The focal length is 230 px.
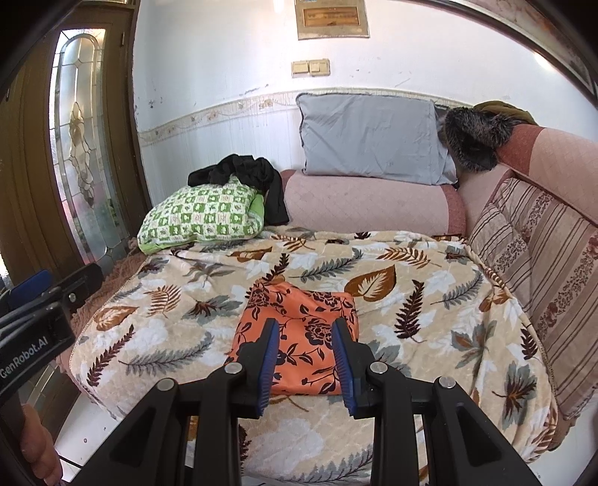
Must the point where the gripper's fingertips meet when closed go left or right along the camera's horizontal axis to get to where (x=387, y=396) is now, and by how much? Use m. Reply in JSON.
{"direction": "right", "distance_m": 0.026}

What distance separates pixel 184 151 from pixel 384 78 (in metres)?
1.109

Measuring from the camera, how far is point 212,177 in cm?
78.9

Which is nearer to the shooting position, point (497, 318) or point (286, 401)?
point (286, 401)

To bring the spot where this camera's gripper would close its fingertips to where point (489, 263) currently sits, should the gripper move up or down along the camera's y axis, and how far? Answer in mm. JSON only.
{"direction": "up", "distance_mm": 38}

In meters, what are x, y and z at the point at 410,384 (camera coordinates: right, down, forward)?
(0.040, 0.045, 0.071)

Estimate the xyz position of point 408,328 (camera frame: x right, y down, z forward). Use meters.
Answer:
(0.231, 0.144, 0.458)

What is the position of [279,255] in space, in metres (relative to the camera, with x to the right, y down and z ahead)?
(-0.077, -0.026, 0.720)

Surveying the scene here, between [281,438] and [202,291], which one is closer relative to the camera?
[281,438]

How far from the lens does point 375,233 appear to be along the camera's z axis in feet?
2.560

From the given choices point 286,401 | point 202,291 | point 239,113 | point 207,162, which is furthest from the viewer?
point 207,162

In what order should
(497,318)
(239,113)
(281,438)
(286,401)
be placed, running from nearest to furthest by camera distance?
(281,438), (286,401), (497,318), (239,113)

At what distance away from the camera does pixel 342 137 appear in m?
0.800

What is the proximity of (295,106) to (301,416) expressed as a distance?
111.1 cm

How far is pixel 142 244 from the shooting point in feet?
2.395

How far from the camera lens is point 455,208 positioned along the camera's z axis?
729 millimetres

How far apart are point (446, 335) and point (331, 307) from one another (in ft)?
0.884

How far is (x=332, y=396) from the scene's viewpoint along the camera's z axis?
0.337 metres

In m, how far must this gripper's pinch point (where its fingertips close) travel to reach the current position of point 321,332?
0.293

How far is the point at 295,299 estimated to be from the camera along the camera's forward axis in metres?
0.505

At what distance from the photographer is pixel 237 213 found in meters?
0.740

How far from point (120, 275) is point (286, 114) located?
0.981m

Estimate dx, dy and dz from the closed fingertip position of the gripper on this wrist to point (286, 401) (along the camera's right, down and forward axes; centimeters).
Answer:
(-3.0, 19.4, 20.6)

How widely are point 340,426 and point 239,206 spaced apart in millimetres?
700

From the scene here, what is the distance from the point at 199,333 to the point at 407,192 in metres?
0.807

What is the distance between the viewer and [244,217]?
2.446 ft
